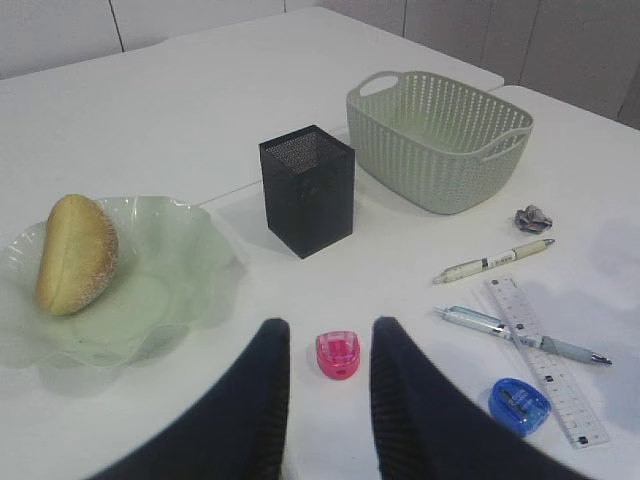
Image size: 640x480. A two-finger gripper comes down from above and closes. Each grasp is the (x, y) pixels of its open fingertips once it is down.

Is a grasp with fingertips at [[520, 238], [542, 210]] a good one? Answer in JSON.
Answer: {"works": true}

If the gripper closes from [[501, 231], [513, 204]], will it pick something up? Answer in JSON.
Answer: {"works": false, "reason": "slips"}

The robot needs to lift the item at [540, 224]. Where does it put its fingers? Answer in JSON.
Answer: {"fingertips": [[542, 241], [548, 215]]}

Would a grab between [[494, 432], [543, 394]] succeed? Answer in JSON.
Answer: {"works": true}

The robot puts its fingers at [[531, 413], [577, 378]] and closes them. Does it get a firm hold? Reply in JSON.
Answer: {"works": false, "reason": "finger_hits_object"}

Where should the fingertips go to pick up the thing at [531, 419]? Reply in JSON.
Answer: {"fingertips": [[510, 463], [525, 368]]}

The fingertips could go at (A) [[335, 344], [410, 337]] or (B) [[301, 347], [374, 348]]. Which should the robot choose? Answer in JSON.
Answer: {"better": "B", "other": "finger_hits_object"}

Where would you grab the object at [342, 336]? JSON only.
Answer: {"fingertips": [[304, 359], [371, 359]]}

